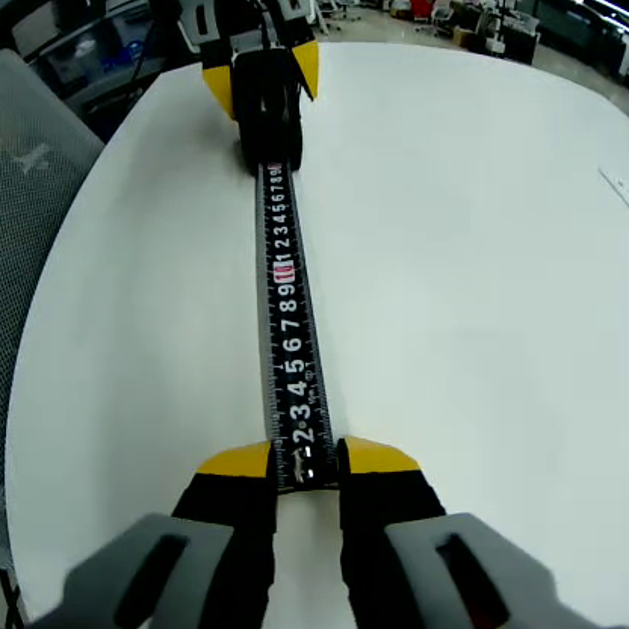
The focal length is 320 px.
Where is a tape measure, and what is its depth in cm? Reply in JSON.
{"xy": [300, 431], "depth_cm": 11.5}
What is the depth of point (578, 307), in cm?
15.4
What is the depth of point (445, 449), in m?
0.121
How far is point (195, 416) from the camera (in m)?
0.135
